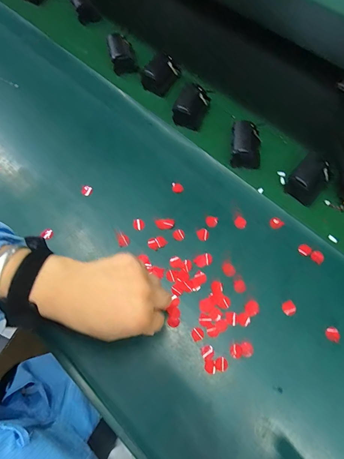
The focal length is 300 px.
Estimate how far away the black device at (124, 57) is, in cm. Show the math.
Opposite edges: (116, 32), (127, 73)
Actual span ~ 8.1 cm
Apparent span = sqrt((127 - 116)**2 + (73 - 32)**2) = 42 px
Distance = focal length * actual span / apparent span = 300 * 8.1 / 42 = 57.9 cm
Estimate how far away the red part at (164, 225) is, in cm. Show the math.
Opposite edges: (155, 224), (174, 223)
Actual span ~ 2.9 cm
Apparent span = sqrt((174 - 155)**2 + (224 - 223)**2) = 19 px
Distance = focal length * actual span / apparent span = 300 * 2.9 / 19 = 45.8 cm
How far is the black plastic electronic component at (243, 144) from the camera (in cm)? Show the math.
Opposite edges: (247, 120), (244, 168)
Actual span ~ 7.6 cm
Apparent span = sqrt((247 - 244)**2 + (168 - 120)**2) = 48 px
Distance = focal length * actual span / apparent span = 300 * 7.6 / 48 = 47.5 cm
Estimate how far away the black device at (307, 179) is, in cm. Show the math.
Opposite edges: (324, 159), (293, 198)
Actual span ~ 7.6 cm
Apparent span = sqrt((324 - 293)**2 + (198 - 159)**2) = 50 px
Distance = focal length * actual span / apparent span = 300 * 7.6 / 50 = 45.6 cm
